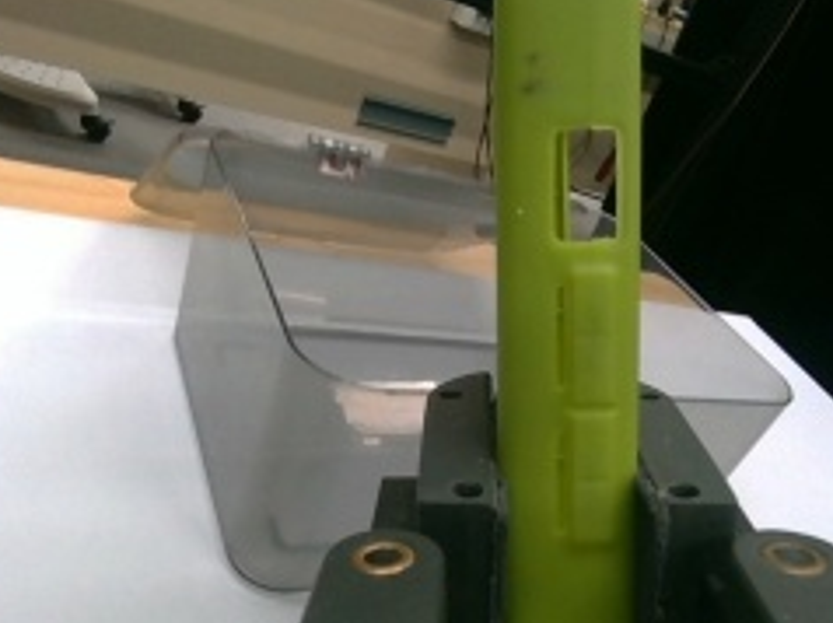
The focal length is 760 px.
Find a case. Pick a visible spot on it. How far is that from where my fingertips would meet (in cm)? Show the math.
Where the fingertips would meet: pixel (532, 445), depth: about 11.4 cm
Case: pixel (572, 411), depth: about 8.3 cm
Forward = object depth - fingertip depth = 8.3 - 11.4 = -3.1 cm
Right of the fingertips: about 0.2 cm
Down from the fingertips: about -0.6 cm
Straight-line distance = sqrt(forward^2 + right^2 + down^2) = sqrt((-3.1)^2 + 0.2^2 + (-0.6)^2) = 3.2 cm
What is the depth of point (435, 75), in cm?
150.7
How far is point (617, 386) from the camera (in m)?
0.083
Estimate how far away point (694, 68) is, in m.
1.339
